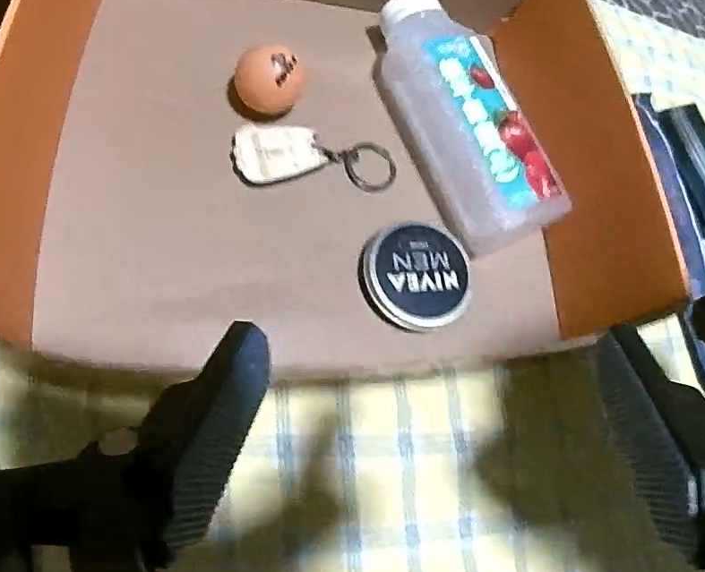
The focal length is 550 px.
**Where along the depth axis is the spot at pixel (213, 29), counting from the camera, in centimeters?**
29.4 centimeters.

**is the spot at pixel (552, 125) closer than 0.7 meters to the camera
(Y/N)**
Y

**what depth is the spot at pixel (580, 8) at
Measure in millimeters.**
About 276 millimeters.

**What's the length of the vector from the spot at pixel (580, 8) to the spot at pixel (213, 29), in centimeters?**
roughly 22.1 centimeters

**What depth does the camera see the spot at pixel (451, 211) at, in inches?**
Somewhere near 11.6 inches.

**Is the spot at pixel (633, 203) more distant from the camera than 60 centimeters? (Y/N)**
N

